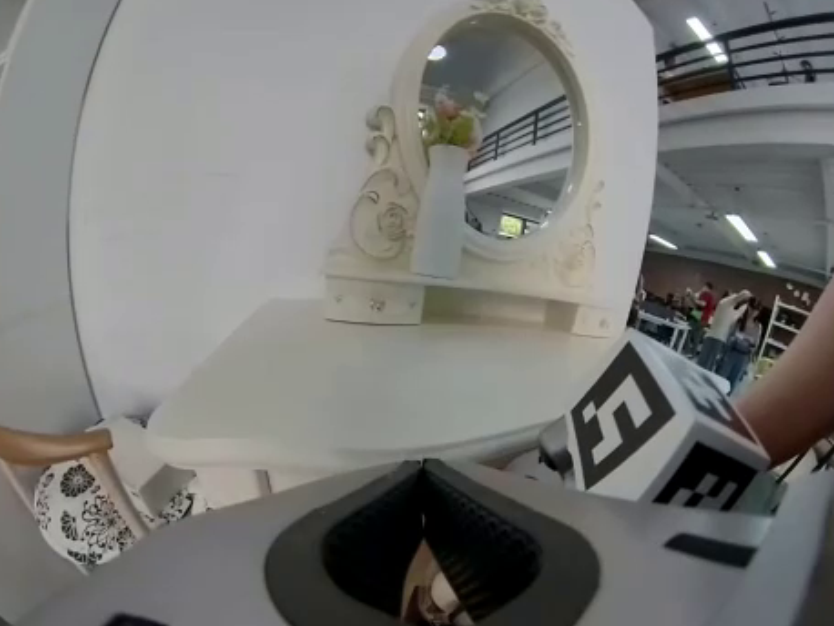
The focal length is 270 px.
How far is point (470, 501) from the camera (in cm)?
7.6
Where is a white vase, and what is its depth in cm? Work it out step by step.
Pixel: (441, 213)
Edge pixels: (419, 208), (462, 214)
Size in pixels = √((462 − 419)² + (214 − 208)²) = 43 px
Physical size ≈ 8.0 cm
Distance from the camera = focal length × physical size ÷ size in pixels = 270 × 8.0 ÷ 43 = 50.2 cm
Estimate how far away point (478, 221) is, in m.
0.614
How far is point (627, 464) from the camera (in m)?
0.078
